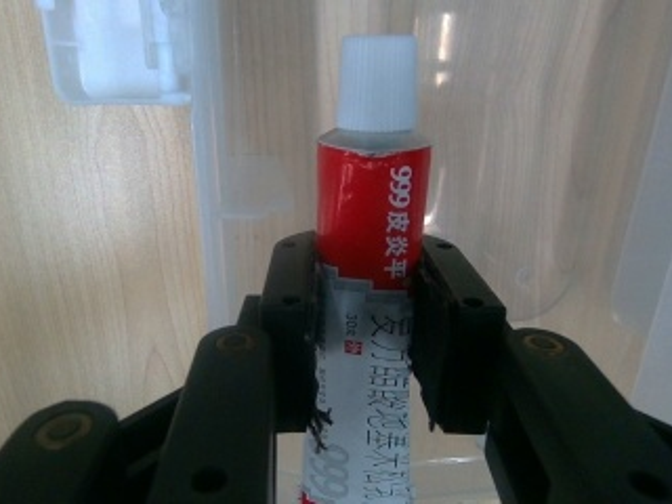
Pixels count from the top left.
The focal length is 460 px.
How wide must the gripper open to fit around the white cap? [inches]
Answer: 0.5 inches
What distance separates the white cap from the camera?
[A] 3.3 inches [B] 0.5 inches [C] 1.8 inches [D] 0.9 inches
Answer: A
